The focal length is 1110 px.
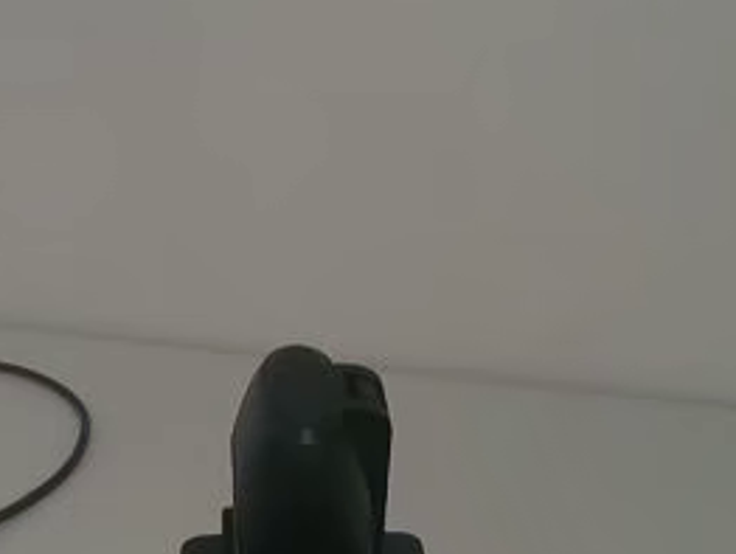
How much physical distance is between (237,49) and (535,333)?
22.3 cm

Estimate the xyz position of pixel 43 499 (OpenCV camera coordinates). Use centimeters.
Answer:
(-14.2, 9.7, 46.8)

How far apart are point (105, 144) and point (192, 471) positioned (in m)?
0.191

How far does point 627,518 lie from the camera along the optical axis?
1.656 feet

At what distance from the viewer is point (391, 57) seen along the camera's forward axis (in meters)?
0.560

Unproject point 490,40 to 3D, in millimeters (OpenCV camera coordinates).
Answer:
(58, -114, 553)

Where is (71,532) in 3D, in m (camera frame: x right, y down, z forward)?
(-0.125, 0.108, 0.452)

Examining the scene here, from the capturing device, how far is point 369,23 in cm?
55.2

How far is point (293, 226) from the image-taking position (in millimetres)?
601

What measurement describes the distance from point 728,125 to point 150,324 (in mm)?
325

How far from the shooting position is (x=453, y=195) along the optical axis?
23.21 inches

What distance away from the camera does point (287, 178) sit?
59.0cm

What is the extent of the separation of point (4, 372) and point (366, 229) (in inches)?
8.12

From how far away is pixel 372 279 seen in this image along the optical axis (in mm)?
613

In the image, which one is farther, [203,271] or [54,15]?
[203,271]

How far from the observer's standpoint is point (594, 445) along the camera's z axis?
55.4 cm

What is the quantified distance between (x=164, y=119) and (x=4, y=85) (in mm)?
87

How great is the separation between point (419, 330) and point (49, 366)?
0.671 feet

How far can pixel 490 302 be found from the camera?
2.017 ft
